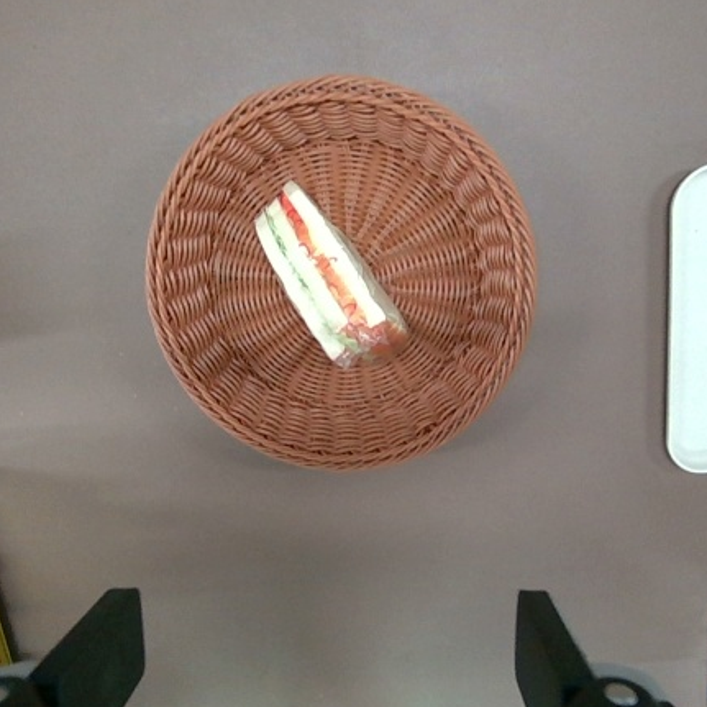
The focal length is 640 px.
(1) Does the sandwich lie left or right of the jaws?
[1] left
[2] right
Solution: [1]
(2) Tell me the sideways offset of the basket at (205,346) relative to the end effector.
[1] right by 12.8 centimeters
[2] left by 12.8 centimeters
Solution: [2]
(3) Looking at this photo, what's the depth of the sandwich?
[1] 43.0 centimeters
[2] 90.8 centimeters
Solution: [1]
